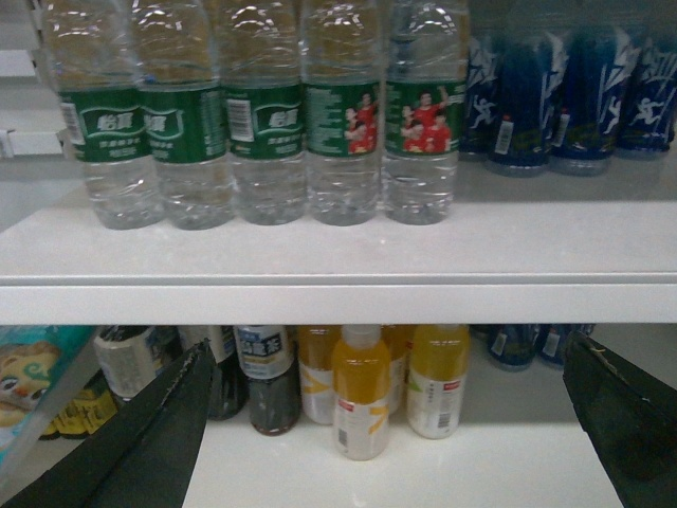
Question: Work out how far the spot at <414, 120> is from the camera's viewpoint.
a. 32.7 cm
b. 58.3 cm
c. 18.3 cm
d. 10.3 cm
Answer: a

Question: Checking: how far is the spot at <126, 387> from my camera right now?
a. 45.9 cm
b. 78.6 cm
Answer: a

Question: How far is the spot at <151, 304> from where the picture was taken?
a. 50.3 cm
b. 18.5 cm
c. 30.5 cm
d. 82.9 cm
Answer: c

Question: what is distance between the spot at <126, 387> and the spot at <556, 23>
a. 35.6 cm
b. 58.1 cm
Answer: b

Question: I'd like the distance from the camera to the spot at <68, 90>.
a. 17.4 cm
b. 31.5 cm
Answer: b

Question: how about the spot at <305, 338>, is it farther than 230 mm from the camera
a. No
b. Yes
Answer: b

